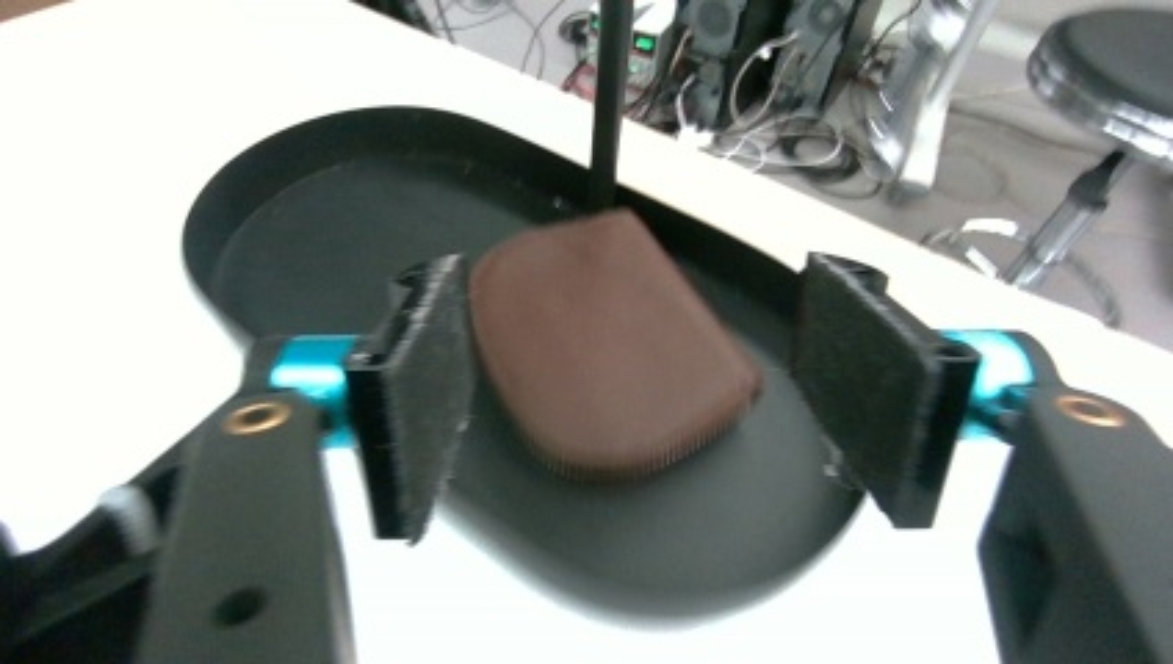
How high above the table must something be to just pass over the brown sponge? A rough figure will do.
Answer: Its top is 3 centimetres up.
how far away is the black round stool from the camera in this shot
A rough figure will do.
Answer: 65 centimetres, roughly.
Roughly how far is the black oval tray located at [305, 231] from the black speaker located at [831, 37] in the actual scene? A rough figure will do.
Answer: 145 centimetres
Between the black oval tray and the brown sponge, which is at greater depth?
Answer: The black oval tray is the more distant one.
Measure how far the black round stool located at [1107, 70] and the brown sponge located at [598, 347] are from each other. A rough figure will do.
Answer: It's about 77 centimetres.
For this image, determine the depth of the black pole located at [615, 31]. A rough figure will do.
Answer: Somewhere near 21 centimetres.
